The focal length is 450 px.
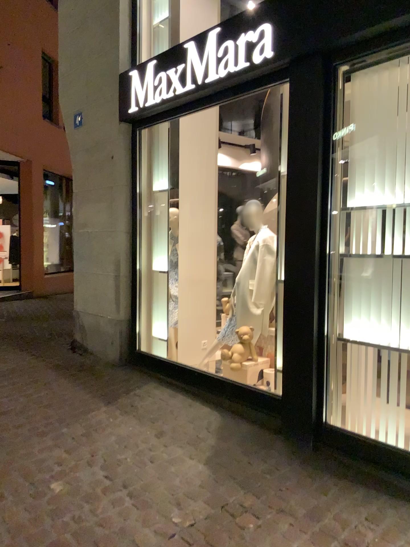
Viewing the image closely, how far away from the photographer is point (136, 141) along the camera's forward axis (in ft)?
15.0

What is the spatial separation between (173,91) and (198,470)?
2826 mm

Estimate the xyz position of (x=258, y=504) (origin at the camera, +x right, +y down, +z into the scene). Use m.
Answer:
(0.28, 1.22, 2.34)

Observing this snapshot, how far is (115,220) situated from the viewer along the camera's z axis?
445cm

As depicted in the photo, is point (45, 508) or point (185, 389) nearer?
point (45, 508)

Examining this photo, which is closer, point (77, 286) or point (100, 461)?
point (100, 461)

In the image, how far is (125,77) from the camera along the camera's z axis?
427cm

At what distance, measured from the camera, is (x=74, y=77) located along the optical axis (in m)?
4.50

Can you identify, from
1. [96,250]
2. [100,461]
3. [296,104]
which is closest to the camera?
[100,461]

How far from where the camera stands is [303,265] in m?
2.89

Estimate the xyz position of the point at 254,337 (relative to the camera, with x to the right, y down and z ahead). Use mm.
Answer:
(454, 637, 4133)

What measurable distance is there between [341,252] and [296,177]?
66cm

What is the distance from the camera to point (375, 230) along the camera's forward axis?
3.37 meters

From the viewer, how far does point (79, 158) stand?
4.46 m

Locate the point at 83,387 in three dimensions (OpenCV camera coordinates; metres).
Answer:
(-1.03, 1.02, 3.87)

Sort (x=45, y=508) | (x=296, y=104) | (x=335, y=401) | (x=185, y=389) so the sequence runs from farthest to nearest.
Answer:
1. (x=185, y=389)
2. (x=335, y=401)
3. (x=296, y=104)
4. (x=45, y=508)

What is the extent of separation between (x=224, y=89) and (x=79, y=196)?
1.85 meters

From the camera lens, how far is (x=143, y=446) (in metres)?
2.87

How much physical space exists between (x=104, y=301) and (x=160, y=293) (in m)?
0.64

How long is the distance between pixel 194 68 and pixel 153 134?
1.20 m

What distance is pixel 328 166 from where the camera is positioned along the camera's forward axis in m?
2.93

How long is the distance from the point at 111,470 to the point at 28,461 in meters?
0.50

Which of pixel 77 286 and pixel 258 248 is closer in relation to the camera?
pixel 258 248
